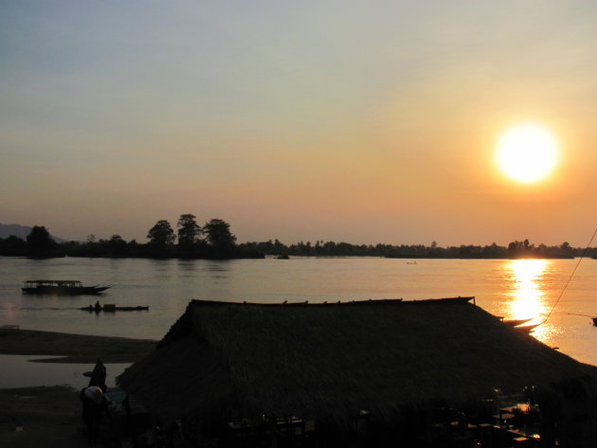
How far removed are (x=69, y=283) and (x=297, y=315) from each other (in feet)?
190

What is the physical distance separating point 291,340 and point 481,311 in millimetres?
4889

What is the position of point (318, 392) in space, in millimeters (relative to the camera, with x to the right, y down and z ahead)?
(304, 2519, 8516)

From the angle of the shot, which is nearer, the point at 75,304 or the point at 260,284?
the point at 75,304

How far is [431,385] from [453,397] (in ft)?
1.25

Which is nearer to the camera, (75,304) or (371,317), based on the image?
(371,317)

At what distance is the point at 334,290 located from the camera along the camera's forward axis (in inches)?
2756

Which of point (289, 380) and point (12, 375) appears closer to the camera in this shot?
point (289, 380)

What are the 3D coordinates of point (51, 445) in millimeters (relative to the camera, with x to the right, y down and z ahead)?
(-4549, 4087, 10508)

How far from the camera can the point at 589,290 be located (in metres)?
76.6

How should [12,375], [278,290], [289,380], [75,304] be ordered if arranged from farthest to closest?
1. [278,290]
2. [75,304]
3. [12,375]
4. [289,380]

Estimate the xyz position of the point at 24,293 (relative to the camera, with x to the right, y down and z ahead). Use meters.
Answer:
(-28.06, 7.07, 58.31)

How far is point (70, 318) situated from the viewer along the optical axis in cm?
4069

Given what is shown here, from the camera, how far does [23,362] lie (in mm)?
22875

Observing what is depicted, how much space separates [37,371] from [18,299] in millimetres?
36594

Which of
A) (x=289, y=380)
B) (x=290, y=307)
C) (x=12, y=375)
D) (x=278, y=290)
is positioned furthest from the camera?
(x=278, y=290)

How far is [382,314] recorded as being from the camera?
11.2 metres

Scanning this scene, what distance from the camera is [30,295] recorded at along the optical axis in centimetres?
5731

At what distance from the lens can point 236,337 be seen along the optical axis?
369 inches

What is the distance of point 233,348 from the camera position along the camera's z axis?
9.06m

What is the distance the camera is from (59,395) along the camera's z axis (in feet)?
55.3

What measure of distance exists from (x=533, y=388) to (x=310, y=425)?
3950mm

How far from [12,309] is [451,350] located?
4435cm
